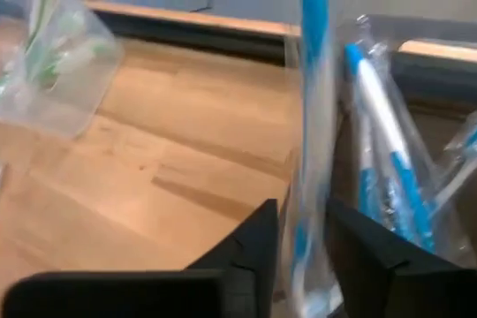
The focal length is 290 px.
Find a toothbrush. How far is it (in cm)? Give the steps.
Pixel: (372, 88)
Opposite edges: (353, 44), (435, 246)
Size in the image = sqrt((435 - 353)^2 + (246 - 44)^2) = 218 px
True size ≈ 11.8 cm
Depth = focal length * true size / size in the image = 290 * 11.8 / 218 = 15.7 cm
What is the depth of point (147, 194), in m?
0.260
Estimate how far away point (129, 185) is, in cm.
26.8
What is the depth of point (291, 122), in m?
0.240
